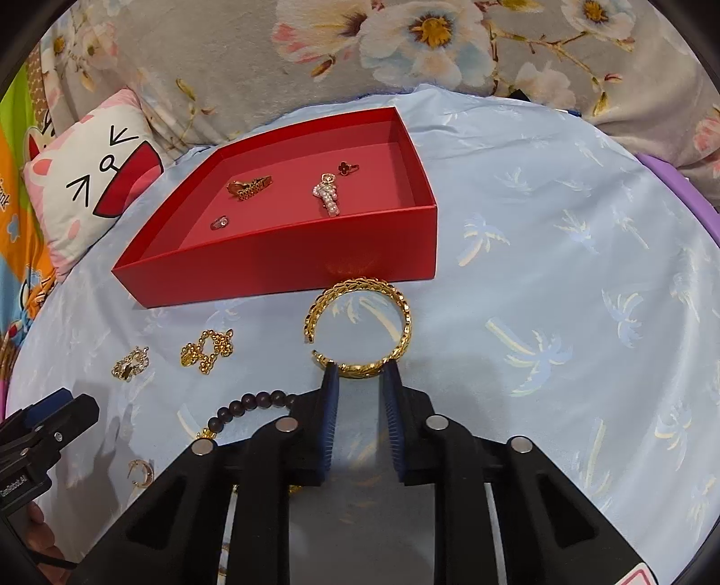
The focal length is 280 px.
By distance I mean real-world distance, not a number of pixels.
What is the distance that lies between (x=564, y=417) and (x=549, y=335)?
0.05 meters

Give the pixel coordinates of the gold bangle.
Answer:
(360, 329)

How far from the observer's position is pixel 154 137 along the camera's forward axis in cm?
45.4

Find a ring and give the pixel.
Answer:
[221, 222]

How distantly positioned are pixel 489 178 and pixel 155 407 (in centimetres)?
32.7

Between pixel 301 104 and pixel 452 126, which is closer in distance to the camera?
pixel 452 126

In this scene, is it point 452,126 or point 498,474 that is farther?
point 452,126

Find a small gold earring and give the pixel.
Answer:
(142, 473)

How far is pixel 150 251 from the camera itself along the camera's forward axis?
0.20m

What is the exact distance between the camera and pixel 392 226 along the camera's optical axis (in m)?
0.13

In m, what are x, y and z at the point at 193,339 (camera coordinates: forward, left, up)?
(0.162, 0.113, -0.024)

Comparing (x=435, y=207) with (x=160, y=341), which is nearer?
(x=435, y=207)

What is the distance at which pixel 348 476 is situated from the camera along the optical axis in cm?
10.2

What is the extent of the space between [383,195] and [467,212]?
0.07 metres

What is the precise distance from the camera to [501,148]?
0.25 m

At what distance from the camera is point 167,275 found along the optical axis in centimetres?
16.1

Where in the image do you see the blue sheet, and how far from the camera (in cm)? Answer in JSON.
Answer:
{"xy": [540, 270], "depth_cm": 15.1}

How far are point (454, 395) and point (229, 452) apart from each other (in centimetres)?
9.5

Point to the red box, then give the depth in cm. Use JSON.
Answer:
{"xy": [279, 270], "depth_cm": 15.9}

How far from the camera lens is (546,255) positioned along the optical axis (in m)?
0.16

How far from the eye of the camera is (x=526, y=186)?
217 millimetres

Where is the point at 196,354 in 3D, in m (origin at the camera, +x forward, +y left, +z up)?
(0.152, 0.104, -0.032)
